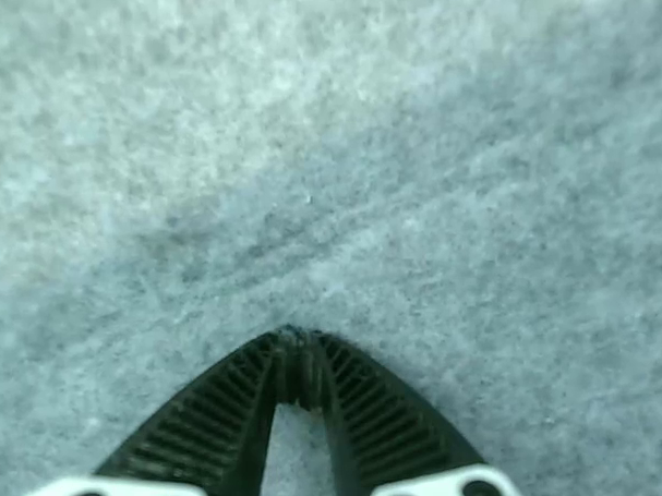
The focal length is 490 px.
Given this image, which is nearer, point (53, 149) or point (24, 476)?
point (53, 149)

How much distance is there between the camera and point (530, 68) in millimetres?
98

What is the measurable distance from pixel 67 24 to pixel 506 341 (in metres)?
0.118

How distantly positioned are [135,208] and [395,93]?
6.3cm

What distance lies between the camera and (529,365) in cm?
11.3

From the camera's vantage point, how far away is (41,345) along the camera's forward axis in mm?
122

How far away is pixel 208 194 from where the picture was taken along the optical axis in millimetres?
109

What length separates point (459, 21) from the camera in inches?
3.83

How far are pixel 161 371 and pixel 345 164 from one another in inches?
2.64

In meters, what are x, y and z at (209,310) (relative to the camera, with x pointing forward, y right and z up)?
(0.116, -0.028, -0.015)

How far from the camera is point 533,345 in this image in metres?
0.112

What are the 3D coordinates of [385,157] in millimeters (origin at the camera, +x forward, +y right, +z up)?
(105, 12, 19)

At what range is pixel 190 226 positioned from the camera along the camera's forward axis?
11.1cm

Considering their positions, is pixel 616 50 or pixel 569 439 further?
pixel 569 439

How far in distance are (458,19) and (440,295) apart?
5.8 cm

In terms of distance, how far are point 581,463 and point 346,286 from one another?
72 mm

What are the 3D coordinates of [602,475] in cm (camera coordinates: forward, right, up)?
(11.9, 6.6, -5.5)

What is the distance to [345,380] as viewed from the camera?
3.93 inches

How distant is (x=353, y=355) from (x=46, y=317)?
75 millimetres

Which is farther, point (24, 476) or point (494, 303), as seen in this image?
point (24, 476)

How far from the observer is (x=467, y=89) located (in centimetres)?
10.0
